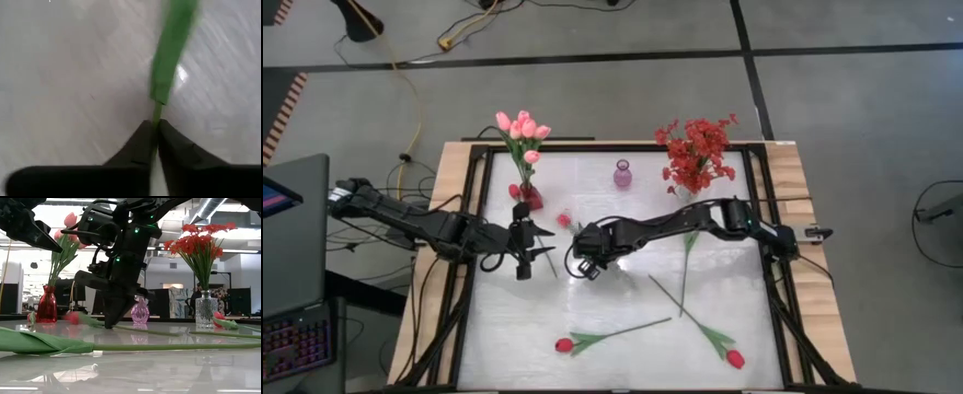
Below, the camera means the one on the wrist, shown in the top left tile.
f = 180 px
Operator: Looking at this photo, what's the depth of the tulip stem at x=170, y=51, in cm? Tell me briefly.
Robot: The camera is 10.5 centimeters from the tulip stem at x=170, y=51.
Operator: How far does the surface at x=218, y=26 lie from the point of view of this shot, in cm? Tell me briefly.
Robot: Maybe 10.1 centimeters.
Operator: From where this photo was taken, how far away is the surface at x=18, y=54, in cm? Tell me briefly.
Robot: It's 11.0 centimeters away.
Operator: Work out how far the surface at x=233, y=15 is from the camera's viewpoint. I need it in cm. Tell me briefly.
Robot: It's about 10.0 centimeters away.
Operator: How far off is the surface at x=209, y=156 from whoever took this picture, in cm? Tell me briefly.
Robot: I'd say 6.2 centimeters.
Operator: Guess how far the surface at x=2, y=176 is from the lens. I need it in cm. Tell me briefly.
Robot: Around 11.6 centimeters.
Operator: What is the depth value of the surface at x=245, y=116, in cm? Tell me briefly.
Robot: Depth: 10.3 centimeters.
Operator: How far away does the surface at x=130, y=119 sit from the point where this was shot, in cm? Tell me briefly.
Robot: The surface at x=130, y=119 sits about 10.8 centimeters away.
